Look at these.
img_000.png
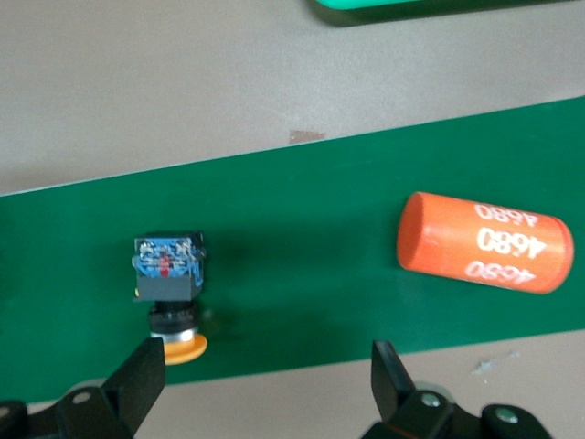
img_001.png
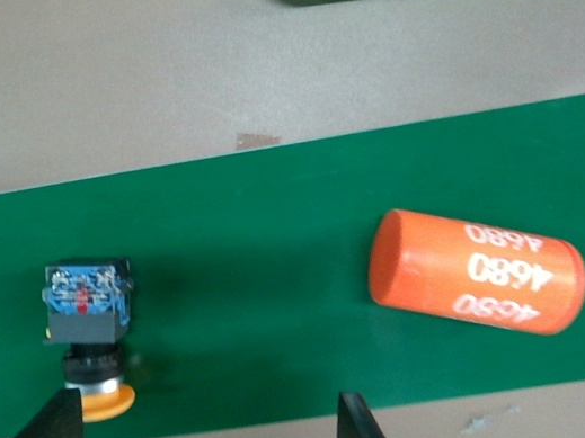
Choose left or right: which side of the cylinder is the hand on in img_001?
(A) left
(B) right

(A)

